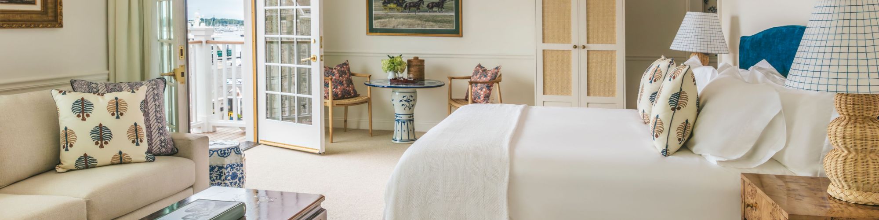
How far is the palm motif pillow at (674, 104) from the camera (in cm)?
244.9
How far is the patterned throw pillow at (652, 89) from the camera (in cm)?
313.5
